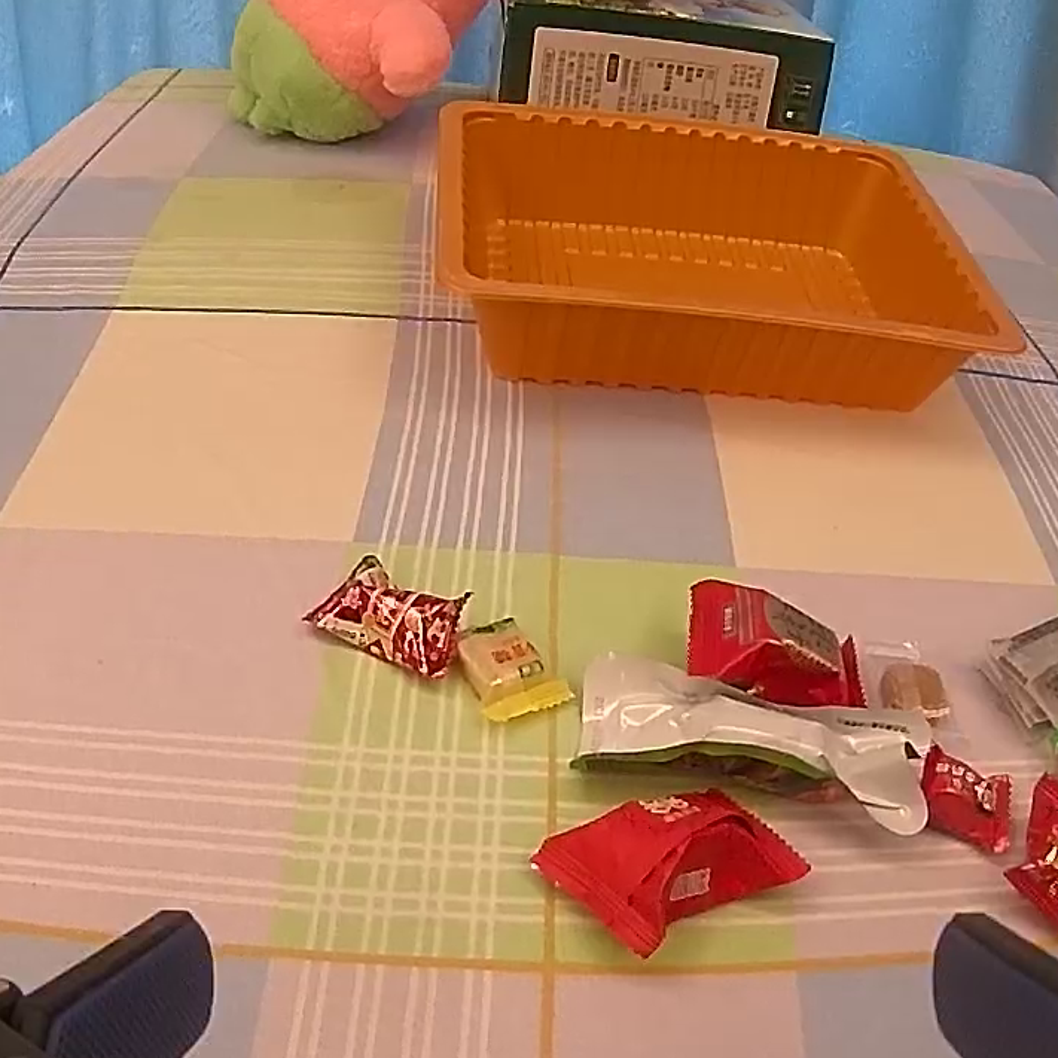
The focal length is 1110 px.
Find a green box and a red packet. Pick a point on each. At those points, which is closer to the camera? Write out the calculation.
Green box: at (662, 60), depth ≈ 60.6 cm
Red packet: at (670, 866), depth ≈ 29.4 cm
Depths: 29.4 < 60.6
Closer to the camera: red packet
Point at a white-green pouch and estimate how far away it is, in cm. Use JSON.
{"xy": [723, 737], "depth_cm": 33.2}
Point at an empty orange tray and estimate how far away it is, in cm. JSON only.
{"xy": [707, 368], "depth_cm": 49.4}
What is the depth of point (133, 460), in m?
0.431
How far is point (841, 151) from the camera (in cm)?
59.2
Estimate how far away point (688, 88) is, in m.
0.620
